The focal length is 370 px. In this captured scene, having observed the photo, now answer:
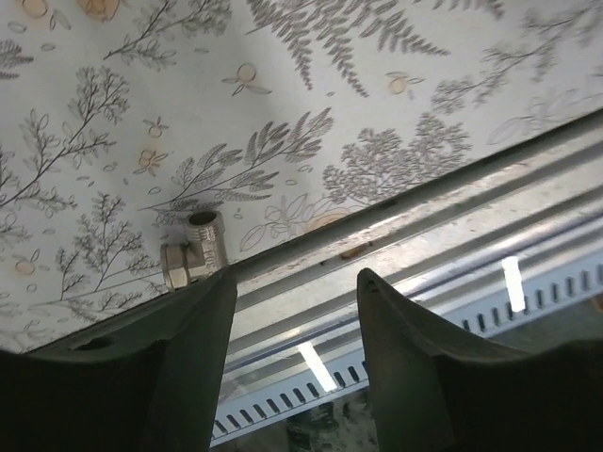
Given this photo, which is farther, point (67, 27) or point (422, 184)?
point (422, 184)

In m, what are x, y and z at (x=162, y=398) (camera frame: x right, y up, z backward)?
(-0.028, -0.034, -0.073)

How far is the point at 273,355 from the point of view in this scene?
9.85 inches

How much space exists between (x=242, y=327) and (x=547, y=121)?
0.707 ft

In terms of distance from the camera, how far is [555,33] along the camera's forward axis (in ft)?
0.582

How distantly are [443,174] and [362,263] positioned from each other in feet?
0.229

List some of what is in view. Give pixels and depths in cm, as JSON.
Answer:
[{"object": "metal rail", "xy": [424, 235], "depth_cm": 22.2}, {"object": "small silvery threaded fitting", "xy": [194, 252], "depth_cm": 18.9}]

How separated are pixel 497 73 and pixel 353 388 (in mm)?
227

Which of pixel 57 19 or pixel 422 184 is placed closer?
pixel 57 19

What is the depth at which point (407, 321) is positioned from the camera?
0.091m

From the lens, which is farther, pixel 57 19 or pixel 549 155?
pixel 549 155

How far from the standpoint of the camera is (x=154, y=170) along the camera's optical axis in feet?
0.602

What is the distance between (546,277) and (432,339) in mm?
221

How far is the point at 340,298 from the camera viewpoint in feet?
0.773

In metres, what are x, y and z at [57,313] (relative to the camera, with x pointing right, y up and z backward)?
(-0.146, -0.049, -0.214)

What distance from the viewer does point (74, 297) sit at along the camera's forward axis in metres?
0.211

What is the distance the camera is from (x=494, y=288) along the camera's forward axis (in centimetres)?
24.8

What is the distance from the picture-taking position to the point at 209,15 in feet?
0.512
